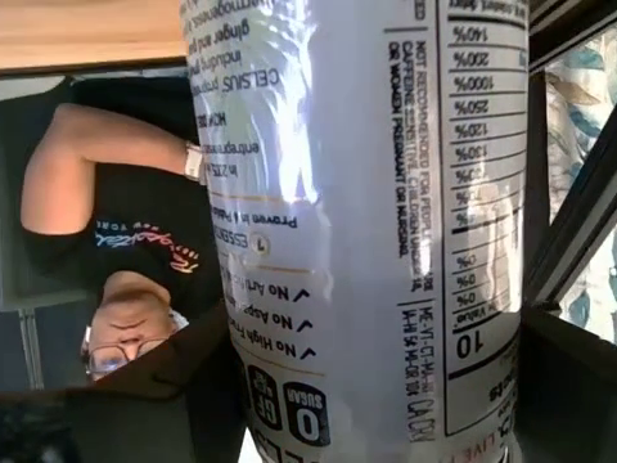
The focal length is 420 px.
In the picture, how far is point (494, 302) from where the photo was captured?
0.067 meters

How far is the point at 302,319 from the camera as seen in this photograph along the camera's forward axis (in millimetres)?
65

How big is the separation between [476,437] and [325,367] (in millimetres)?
31

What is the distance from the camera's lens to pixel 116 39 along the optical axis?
271 millimetres

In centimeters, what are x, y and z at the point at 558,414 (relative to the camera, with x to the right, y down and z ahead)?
(4.5, 3.3, 7.1)

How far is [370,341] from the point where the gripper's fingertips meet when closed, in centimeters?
4.6

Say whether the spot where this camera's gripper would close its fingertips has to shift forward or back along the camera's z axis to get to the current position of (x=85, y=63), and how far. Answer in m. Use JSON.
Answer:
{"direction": "forward", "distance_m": 0.199}

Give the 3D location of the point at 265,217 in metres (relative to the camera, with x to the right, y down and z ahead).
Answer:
(-0.006, -0.002, 0.064)

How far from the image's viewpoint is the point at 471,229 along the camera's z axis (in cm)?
6.2

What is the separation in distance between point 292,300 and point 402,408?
2.5 cm

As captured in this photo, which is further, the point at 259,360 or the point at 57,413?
the point at 259,360

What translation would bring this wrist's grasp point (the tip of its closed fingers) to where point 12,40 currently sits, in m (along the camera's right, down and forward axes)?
(-0.196, -0.133, 0.154)

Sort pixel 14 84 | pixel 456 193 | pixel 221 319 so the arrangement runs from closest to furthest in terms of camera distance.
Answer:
pixel 456 193
pixel 221 319
pixel 14 84

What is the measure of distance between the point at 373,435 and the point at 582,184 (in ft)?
0.658

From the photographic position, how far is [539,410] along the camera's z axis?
3.02 inches

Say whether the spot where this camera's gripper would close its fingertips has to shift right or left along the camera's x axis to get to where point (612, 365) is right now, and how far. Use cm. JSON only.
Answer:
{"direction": "right", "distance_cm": 2.9}

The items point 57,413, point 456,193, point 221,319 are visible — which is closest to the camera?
point 57,413

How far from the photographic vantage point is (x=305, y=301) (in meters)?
0.064

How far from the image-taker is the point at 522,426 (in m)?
0.082

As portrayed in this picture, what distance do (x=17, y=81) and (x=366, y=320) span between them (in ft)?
1.213

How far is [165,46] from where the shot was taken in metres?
0.288

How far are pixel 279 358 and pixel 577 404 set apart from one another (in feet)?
0.165

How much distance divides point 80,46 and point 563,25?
31.3 centimetres

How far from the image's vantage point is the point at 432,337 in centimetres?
6.4

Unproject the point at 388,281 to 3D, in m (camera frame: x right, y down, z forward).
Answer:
(0.012, 0.007, 0.061)

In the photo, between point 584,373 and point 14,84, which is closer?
point 584,373
